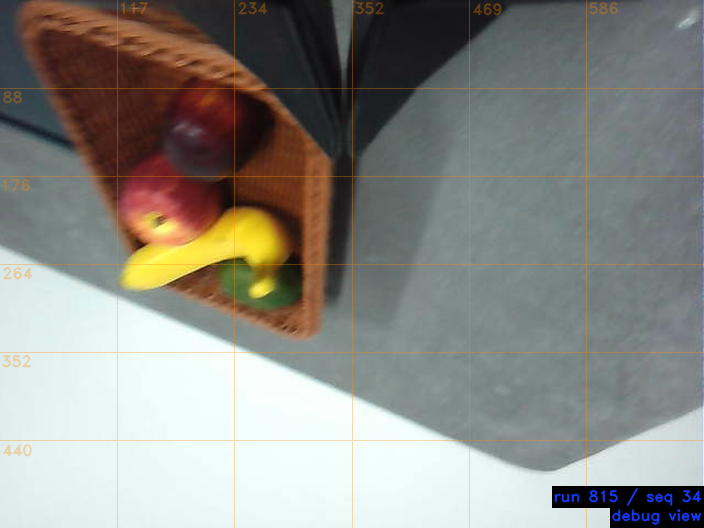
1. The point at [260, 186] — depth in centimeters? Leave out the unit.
40.2
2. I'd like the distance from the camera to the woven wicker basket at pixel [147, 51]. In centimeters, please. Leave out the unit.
25.8
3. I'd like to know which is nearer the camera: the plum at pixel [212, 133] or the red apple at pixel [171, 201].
plum
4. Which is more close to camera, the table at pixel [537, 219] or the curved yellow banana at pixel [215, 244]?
table
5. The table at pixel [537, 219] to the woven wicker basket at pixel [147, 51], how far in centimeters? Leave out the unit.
24.9
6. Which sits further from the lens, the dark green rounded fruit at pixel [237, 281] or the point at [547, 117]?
dark green rounded fruit at pixel [237, 281]
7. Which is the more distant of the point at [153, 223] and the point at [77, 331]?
point at [77, 331]
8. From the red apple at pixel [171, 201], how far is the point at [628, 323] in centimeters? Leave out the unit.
34.4
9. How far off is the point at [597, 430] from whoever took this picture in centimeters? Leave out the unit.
51.4
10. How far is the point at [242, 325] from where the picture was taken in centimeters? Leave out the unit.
67.6
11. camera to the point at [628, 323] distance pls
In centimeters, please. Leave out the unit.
36.9
